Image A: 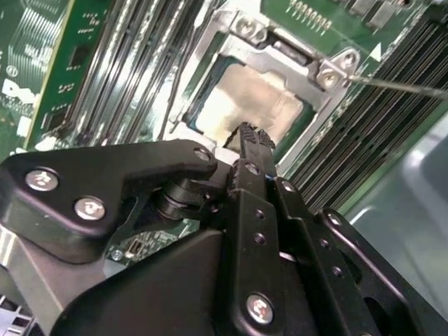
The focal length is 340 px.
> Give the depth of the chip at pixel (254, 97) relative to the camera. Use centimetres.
About 16.1 centimeters
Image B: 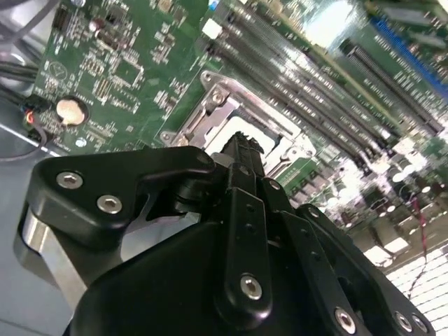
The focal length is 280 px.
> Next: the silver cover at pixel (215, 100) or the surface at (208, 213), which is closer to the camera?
The surface at (208, 213)
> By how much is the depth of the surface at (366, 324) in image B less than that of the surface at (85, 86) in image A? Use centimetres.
7.9 centimeters
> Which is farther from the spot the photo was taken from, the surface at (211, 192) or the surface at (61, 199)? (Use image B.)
The surface at (211, 192)
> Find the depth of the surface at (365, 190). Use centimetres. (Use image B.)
About 22.8 centimeters
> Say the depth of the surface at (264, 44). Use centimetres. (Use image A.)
About 15.3 centimeters
